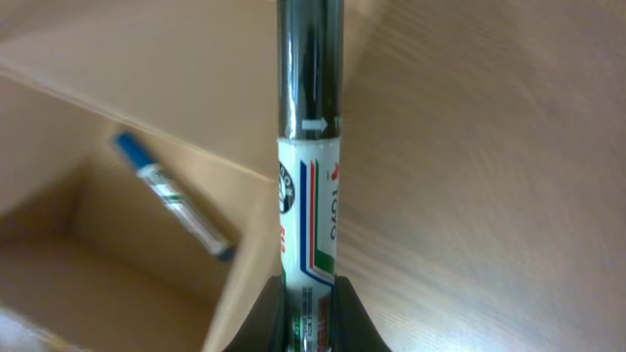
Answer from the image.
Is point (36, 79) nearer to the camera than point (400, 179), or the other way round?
point (36, 79)
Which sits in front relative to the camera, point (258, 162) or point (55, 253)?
point (258, 162)
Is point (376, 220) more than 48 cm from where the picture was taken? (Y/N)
N
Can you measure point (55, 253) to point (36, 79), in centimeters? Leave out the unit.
15.8
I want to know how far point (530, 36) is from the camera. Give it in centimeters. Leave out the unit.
22.3
